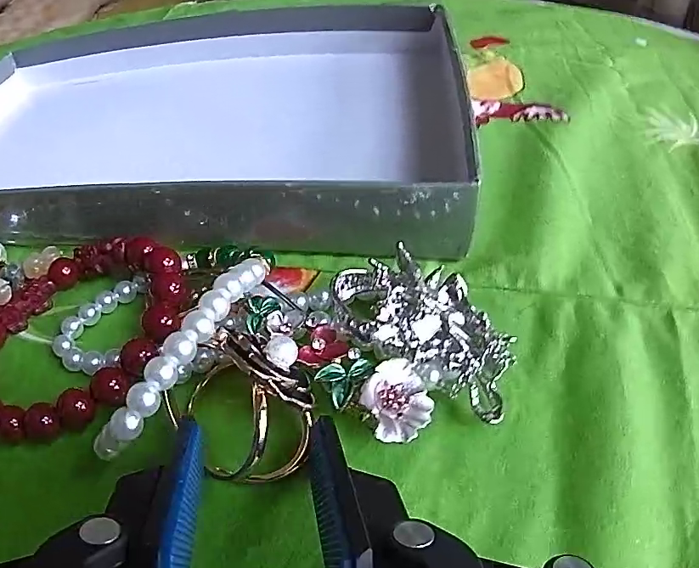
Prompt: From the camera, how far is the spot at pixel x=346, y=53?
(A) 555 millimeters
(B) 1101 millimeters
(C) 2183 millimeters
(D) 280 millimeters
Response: D

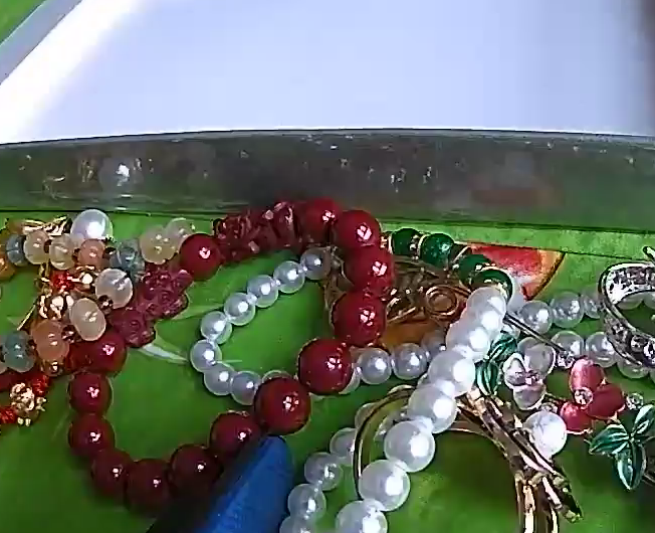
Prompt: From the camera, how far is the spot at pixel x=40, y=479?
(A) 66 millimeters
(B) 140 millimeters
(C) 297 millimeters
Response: B

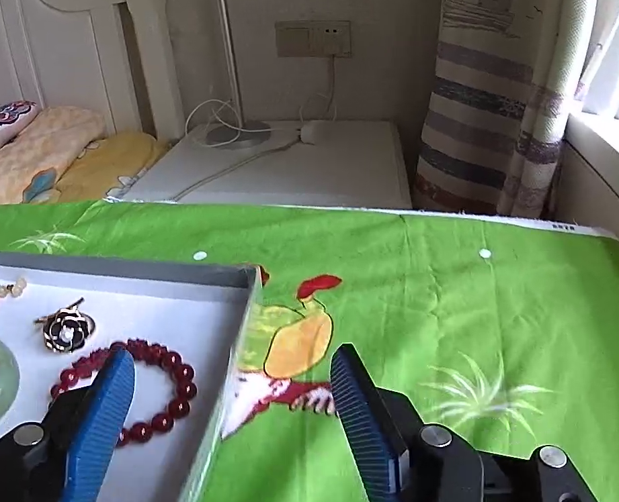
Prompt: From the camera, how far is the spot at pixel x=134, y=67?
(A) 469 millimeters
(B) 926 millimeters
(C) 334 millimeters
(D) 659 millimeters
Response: B

